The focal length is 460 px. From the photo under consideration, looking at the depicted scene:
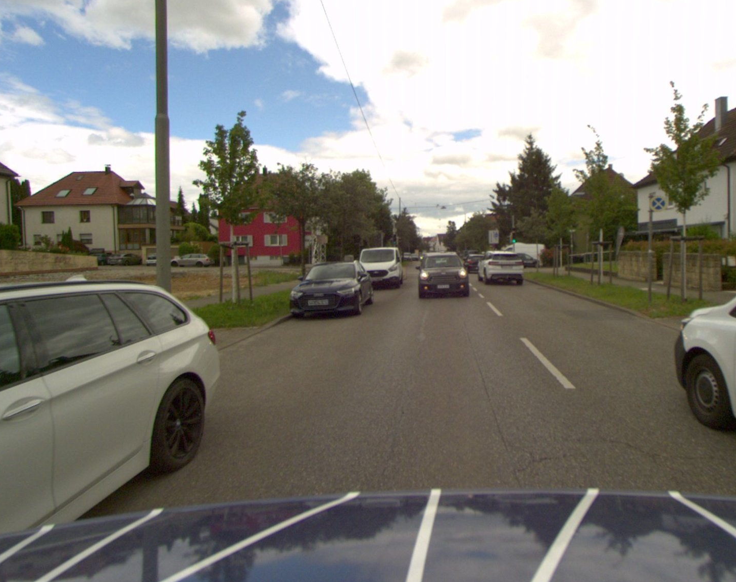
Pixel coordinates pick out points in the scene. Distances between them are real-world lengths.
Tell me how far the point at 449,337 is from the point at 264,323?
485 cm

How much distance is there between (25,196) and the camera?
218 ft

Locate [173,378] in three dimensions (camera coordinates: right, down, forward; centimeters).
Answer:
(-144, 66, 392)

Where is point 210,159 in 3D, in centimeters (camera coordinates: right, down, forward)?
(-383, -333, 1220)

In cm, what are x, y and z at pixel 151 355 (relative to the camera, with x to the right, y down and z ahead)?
(-160, 47, 389)

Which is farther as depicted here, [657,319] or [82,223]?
[82,223]

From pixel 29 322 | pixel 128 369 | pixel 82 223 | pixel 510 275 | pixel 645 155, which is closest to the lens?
pixel 29 322

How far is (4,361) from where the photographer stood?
2.80 meters

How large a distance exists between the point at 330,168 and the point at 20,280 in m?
24.8

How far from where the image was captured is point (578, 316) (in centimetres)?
1151

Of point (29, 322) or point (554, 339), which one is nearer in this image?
point (29, 322)

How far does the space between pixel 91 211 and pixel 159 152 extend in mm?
60561

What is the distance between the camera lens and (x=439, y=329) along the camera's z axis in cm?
995

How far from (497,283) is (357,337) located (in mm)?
15905

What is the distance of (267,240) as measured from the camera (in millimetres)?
59994

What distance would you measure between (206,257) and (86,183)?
967 inches

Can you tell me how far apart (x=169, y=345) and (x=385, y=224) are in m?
52.5

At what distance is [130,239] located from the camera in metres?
65.8

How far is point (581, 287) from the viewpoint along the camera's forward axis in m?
17.3

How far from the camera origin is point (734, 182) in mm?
23387

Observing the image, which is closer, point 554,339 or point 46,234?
point 554,339

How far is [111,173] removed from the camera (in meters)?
66.4

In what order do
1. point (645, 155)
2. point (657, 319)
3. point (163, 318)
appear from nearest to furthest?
point (163, 318), point (657, 319), point (645, 155)
